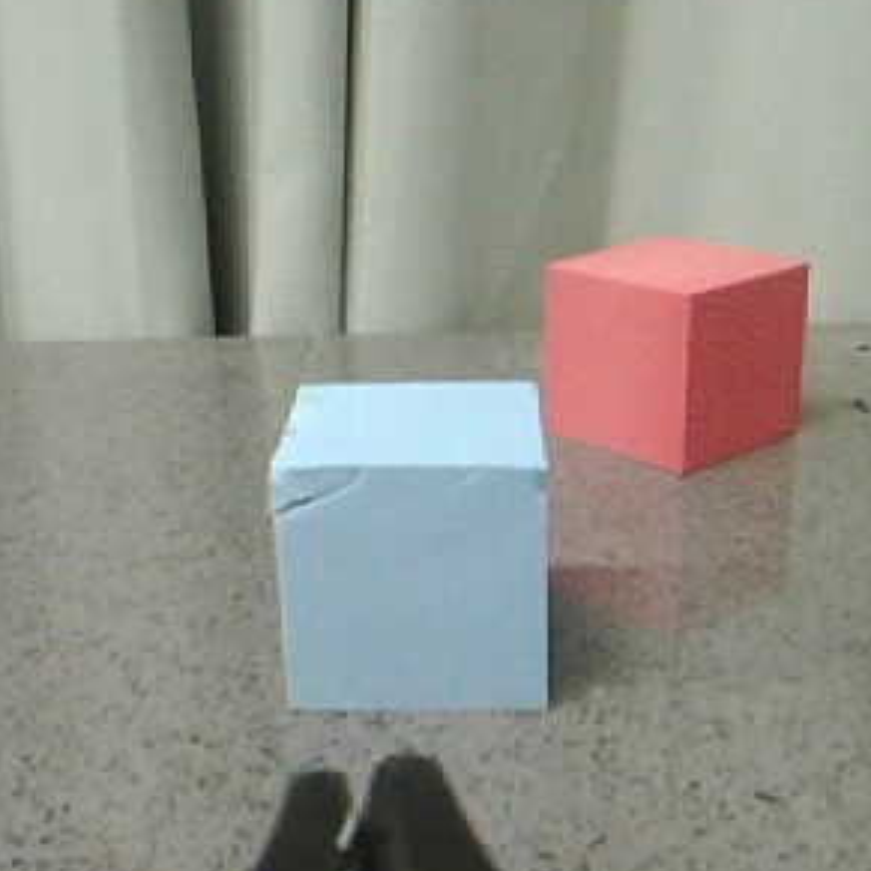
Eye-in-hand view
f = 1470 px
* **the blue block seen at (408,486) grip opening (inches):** 2
